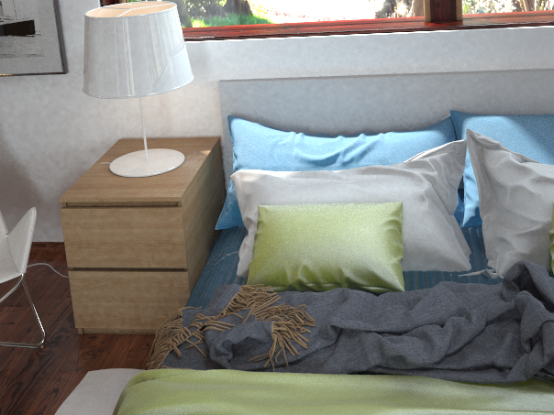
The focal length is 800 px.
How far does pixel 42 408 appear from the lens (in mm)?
2635

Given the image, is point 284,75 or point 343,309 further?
point 284,75

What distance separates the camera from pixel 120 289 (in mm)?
2877

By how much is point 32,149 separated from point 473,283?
78.3 inches

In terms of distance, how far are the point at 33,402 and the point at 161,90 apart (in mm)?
1044

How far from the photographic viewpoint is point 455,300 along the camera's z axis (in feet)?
6.99

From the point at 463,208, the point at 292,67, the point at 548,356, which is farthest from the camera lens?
the point at 292,67

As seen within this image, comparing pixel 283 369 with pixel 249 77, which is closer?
pixel 283 369

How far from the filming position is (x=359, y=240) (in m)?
2.47

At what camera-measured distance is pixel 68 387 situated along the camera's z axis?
8.93ft

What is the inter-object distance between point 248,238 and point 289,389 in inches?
31.9

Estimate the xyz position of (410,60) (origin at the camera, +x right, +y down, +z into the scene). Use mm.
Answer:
(514, -556, 3038)

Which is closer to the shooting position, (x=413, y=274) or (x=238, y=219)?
(x=413, y=274)

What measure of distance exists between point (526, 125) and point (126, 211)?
1.43 metres

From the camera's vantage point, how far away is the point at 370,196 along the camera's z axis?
265 centimetres

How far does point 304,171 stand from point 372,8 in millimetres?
782

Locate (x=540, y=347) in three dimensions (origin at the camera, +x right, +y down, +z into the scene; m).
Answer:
(0.59, 0.30, 1.92)

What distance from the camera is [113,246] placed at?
282cm

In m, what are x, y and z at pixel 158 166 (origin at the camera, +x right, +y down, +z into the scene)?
(-0.43, -0.15, 2.96)

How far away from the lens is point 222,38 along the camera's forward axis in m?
3.13

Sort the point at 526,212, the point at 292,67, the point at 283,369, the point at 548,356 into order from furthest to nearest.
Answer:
the point at 292,67 > the point at 526,212 > the point at 283,369 > the point at 548,356

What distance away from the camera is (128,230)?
2.78 meters
